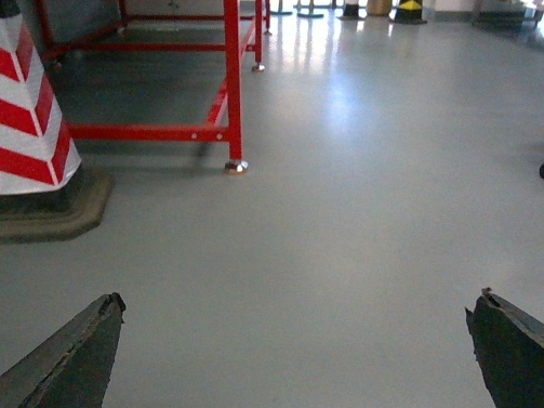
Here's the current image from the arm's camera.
Query: how far between the point at (24, 90) and the point at (51, 228)
A. 71.4 cm B. 8.1 cm C. 16.7 cm D. 34.5 cm
Result: D
Query: The point at (24, 90) — depth?
A. 190.4 cm B. 99.7 cm
Result: B
Query: Checking: how far is the point at (234, 94) from the point at (191, 139)?
A. 30.9 cm B. 13.1 cm C. 20.1 cm D. 47.4 cm
Result: C
